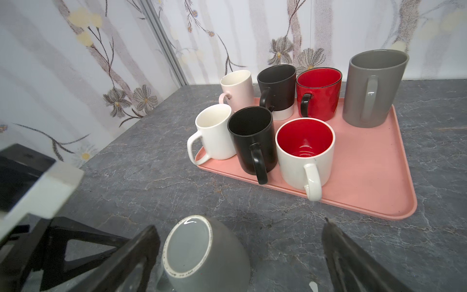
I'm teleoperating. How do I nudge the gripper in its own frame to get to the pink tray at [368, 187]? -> Right 19.8cm, down 8.5cm and forward 13.0cm
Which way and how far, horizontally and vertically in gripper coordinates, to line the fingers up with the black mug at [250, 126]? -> Right 2.5cm and down 3.6cm
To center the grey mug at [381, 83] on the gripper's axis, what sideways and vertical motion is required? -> Right 23.6cm and up 4.4cm
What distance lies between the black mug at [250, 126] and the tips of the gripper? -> ~24.7cm
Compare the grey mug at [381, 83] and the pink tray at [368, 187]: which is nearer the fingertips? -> The pink tray
